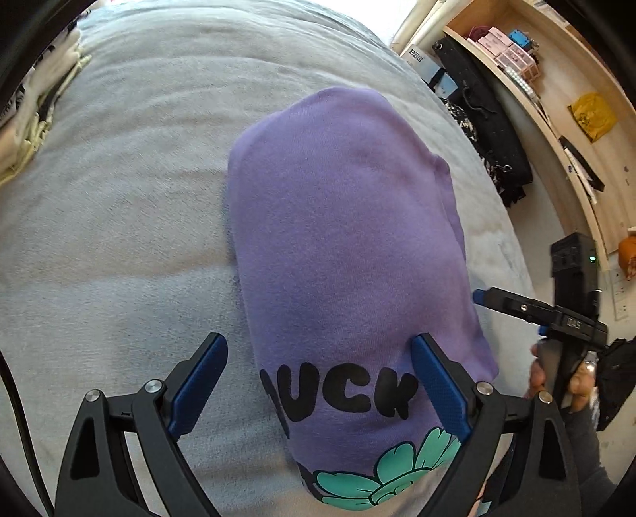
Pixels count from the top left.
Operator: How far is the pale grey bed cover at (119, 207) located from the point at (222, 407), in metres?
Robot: around 0.160 metres
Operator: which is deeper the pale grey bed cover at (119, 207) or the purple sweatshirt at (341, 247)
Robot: the pale grey bed cover
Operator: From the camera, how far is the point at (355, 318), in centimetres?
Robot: around 10.8 centimetres
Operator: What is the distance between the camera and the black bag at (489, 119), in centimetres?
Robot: around 63.9 centimetres
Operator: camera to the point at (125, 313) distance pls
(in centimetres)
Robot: around 12.0 centimetres
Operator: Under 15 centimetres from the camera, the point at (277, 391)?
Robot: yes
